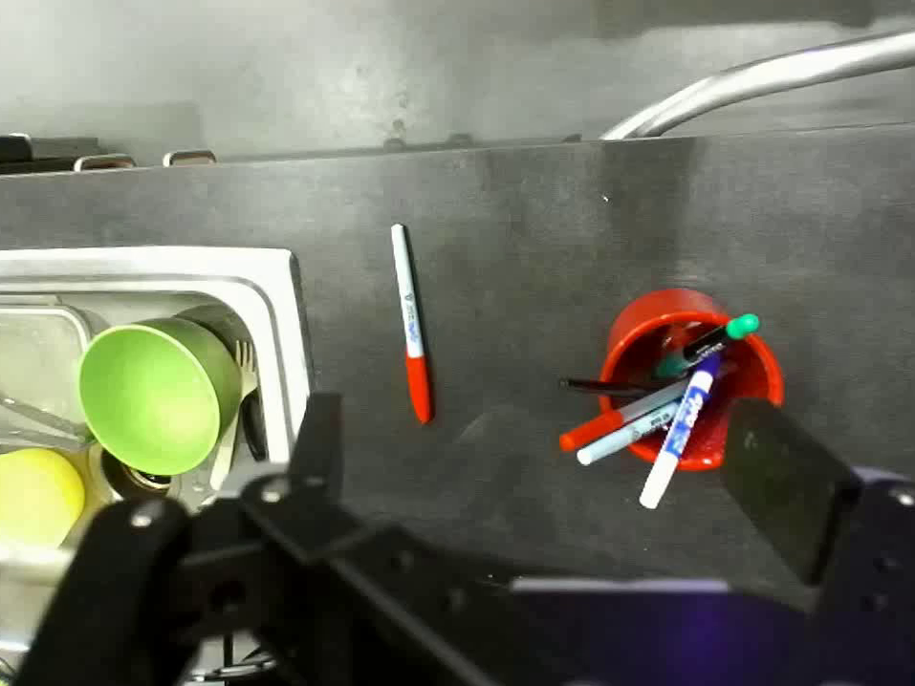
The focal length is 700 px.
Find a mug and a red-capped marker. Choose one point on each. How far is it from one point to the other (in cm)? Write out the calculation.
Mug: at (636, 321), depth ≈ 39.4 cm
Red-capped marker: at (411, 314), depth ≈ 48.4 cm
Difference in the image plane ≈ 12.6 cm
Depth difference = 48.4 − 39.4 = 9.0 cm
Total distance = √(difference in the image plane² + depth difference²) = √(12.6² + 9.0²) = 15.5 cm
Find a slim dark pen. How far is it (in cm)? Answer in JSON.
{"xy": [584, 384], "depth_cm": 41.8}
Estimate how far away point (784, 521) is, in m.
0.136
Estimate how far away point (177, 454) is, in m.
0.655
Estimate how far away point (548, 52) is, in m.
1.208
